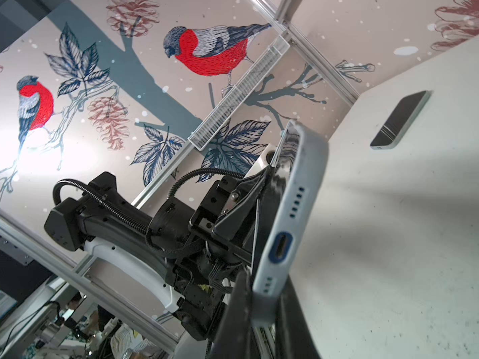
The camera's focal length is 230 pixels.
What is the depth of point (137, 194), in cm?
72.8
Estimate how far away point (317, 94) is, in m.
0.896
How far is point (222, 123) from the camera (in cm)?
75.7
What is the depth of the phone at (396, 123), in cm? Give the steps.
Physical span ≈ 15.6 cm
Opposite edges: (380, 149), (419, 91)
Span in pixels = √((419 - 380)² + (149 - 91)²) = 70 px
Depth = focal length · physical span / span in pixels = 230 · 15.6 / 70 = 51.3 cm
